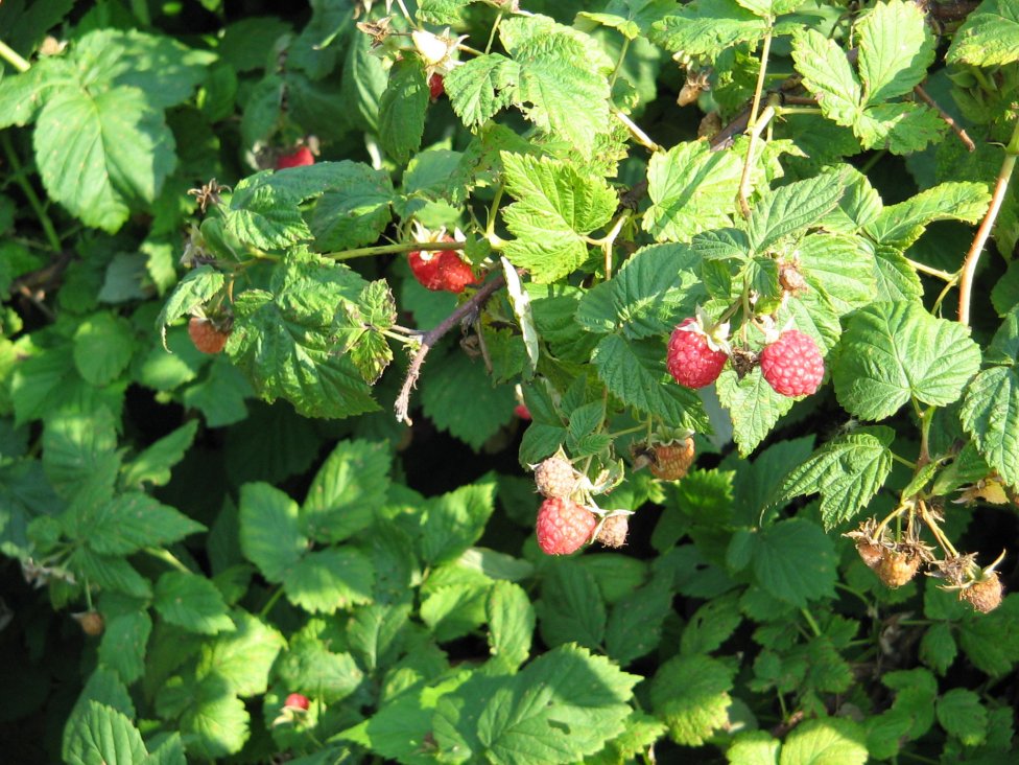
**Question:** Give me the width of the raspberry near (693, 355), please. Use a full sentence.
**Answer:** The physical width of the raspberry near (693, 355) comes out to 1.7 cm.

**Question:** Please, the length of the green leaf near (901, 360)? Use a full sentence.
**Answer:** The physical length of the green leaf near (901, 360) comes to roughly 4.7 cm.

